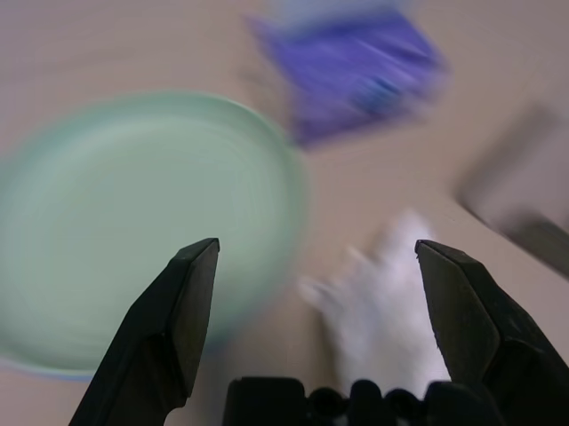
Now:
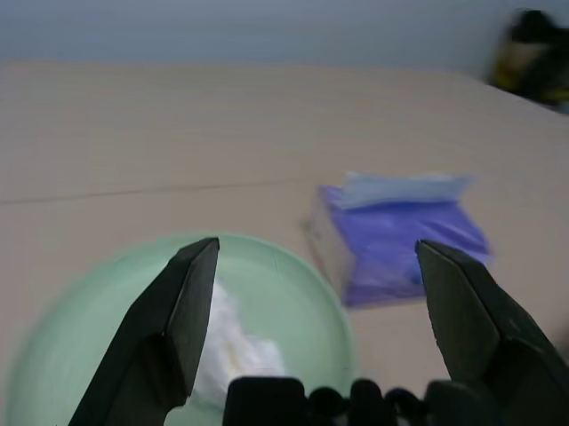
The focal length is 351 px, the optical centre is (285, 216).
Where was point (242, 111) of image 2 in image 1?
out of view
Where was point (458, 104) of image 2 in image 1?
out of view
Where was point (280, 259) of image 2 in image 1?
[220, 109]
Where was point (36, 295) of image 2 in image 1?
out of view
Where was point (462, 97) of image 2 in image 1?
out of view
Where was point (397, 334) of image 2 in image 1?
[350, 165]
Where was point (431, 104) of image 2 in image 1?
out of view
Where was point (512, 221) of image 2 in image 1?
[465, 41]
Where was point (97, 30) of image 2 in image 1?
out of view
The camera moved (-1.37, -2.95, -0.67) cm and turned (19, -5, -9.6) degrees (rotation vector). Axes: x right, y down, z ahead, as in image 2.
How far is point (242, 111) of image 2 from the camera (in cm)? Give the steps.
In image 1: out of view, so can't triangulate
Depth by eye ≈ 60.5 cm
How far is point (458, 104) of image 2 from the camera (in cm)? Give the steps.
In image 1: out of view, so can't triangulate
Depth by eye ≈ 76.1 cm
